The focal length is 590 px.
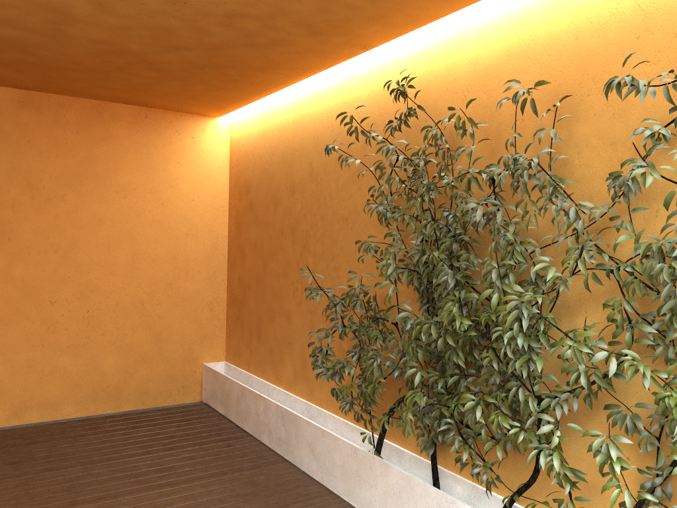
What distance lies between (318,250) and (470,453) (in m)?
2.13

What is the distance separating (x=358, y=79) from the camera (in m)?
4.25

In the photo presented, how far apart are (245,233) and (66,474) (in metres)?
2.67

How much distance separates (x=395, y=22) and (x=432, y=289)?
1582 millimetres

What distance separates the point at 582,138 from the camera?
270cm

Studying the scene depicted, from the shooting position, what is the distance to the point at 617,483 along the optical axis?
7.33ft

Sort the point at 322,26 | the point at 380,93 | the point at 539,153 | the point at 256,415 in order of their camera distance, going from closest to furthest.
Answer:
1. the point at 539,153
2. the point at 322,26
3. the point at 380,93
4. the point at 256,415

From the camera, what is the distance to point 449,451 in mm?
3420

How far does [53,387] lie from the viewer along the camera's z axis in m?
5.42

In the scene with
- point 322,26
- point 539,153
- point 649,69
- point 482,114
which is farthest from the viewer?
point 322,26

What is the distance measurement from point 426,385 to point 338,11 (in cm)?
217

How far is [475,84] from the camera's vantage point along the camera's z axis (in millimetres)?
3271

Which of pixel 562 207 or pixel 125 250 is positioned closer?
pixel 562 207

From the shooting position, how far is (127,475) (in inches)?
165

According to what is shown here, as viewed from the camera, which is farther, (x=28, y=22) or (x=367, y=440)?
(x=367, y=440)

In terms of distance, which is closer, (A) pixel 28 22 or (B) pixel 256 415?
(A) pixel 28 22

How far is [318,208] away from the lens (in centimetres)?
469

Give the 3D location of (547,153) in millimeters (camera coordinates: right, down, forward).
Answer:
(960, -460, 2690)

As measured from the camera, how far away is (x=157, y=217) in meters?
5.88

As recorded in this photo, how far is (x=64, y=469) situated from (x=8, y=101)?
3.17 meters

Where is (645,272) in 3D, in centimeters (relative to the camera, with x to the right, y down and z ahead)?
(121, 7, 232)

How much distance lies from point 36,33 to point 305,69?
5.90 feet

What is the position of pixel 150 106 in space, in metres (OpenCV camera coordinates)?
(-1.84, -1.45, 5.74)
